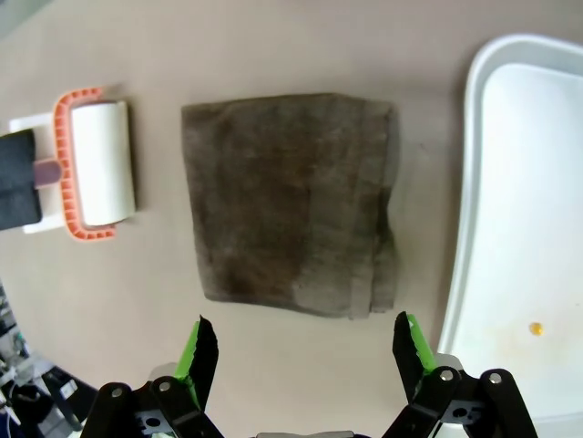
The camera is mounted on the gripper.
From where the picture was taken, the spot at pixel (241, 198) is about 25.2 centimetres away.
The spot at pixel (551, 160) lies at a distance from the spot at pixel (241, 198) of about 23.5 centimetres.
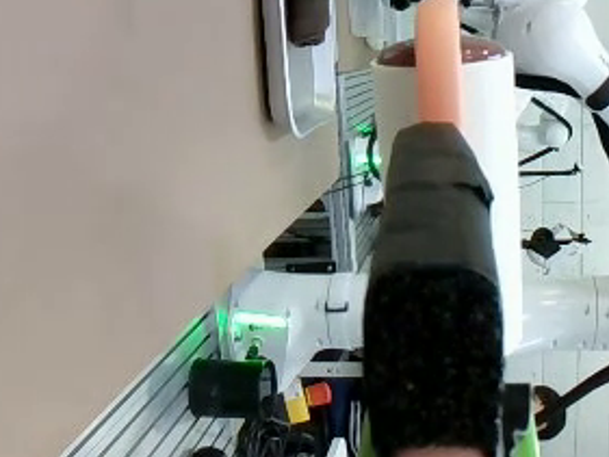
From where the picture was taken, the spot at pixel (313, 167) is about 110.2 centimetres away.
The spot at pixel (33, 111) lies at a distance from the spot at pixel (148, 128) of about 15.8 centimetres.
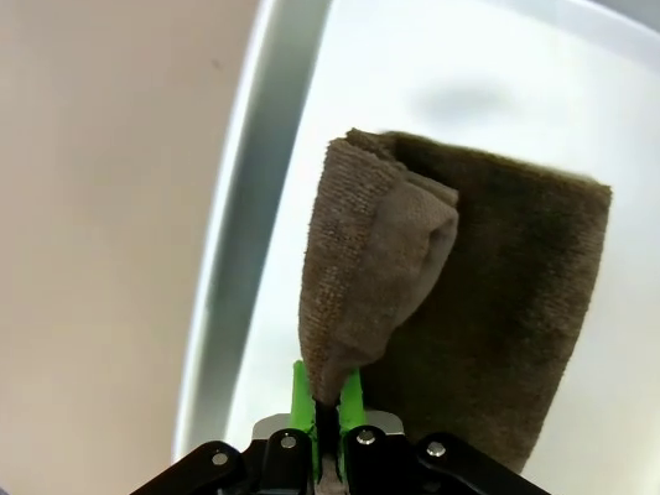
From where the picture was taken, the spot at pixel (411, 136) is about 15.7 centimetres away.
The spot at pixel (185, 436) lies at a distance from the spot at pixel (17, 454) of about 21.9 centimetres.
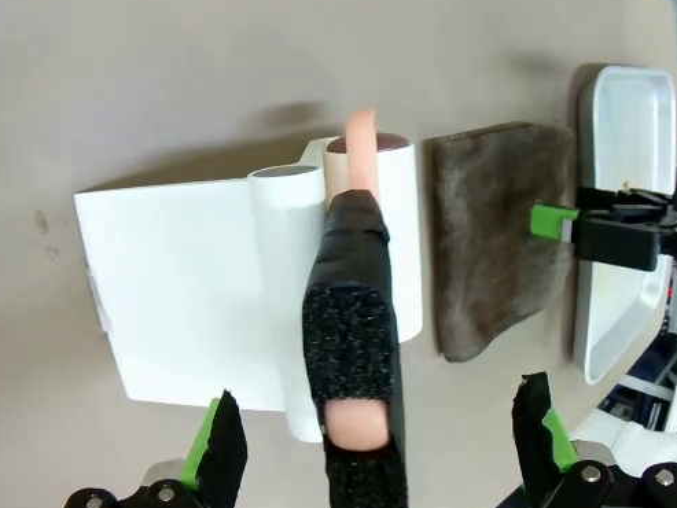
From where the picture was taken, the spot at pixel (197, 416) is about 25.4 centimetres away.
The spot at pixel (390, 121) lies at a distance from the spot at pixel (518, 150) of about 12.6 centimetres.
